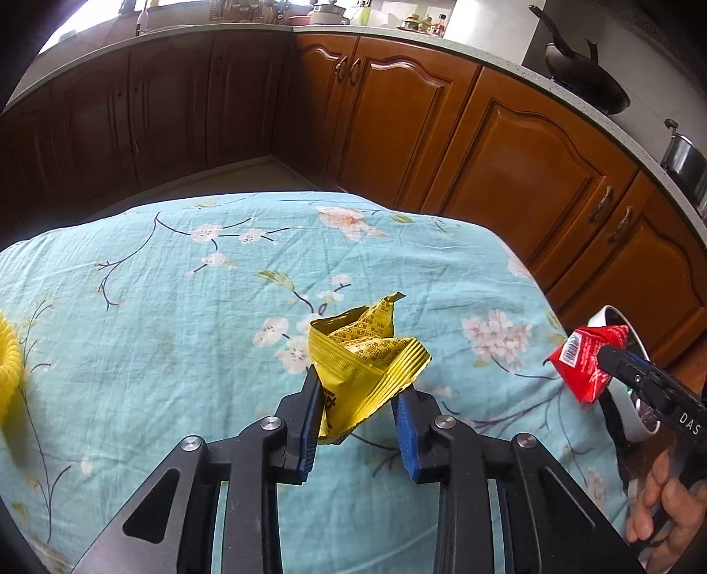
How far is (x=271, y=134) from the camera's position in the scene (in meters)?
1.098

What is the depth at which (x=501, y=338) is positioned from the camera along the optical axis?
19.9 cm

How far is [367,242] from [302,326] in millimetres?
101

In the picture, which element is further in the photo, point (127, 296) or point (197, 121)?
point (197, 121)

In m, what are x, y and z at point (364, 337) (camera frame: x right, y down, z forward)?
(0.003, 0.014, 0.117)

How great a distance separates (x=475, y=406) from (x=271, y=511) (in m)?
0.146

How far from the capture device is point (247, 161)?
113.9cm

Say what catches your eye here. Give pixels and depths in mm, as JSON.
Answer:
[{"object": "crumpled yellow snack wrapper", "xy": [366, 353], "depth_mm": 110}, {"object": "teal floral tablecloth", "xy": [176, 287], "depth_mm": 152}]

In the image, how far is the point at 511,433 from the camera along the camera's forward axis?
5.83 inches

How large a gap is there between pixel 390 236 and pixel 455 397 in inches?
5.90

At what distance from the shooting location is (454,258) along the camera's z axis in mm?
248

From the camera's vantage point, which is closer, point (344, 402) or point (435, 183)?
point (344, 402)

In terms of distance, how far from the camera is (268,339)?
15.1 cm

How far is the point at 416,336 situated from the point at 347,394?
8.9cm

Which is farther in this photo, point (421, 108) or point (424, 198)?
point (424, 198)

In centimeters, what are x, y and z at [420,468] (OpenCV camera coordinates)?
(1.8, 4.6, 6.5)

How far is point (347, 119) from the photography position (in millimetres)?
789

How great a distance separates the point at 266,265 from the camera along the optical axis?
7.28 inches
